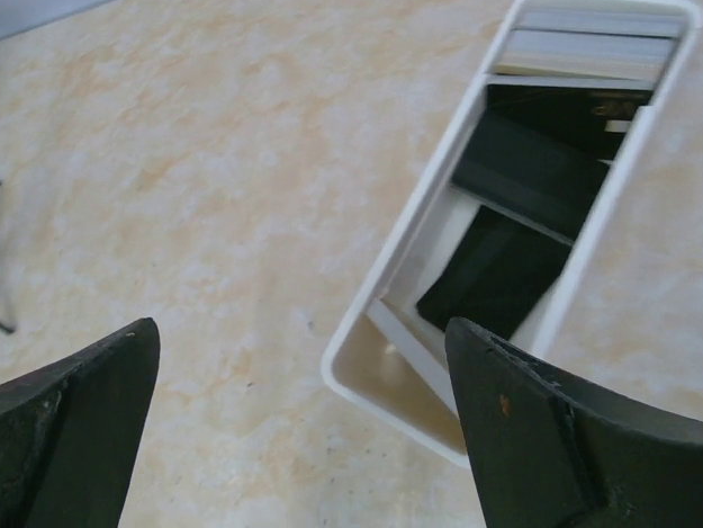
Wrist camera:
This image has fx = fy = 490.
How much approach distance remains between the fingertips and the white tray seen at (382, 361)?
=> about 45 millimeters
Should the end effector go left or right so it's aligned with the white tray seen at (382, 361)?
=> right
